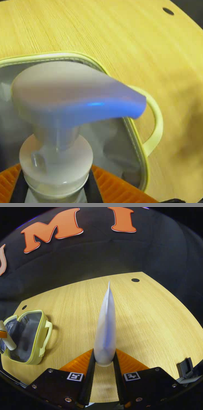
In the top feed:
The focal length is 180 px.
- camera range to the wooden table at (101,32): 17 inches.
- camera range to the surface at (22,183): 4 inches.
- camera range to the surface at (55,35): 16 inches.
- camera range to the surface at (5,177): 4 inches.
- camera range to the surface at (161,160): 13 inches.
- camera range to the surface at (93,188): 4 inches.
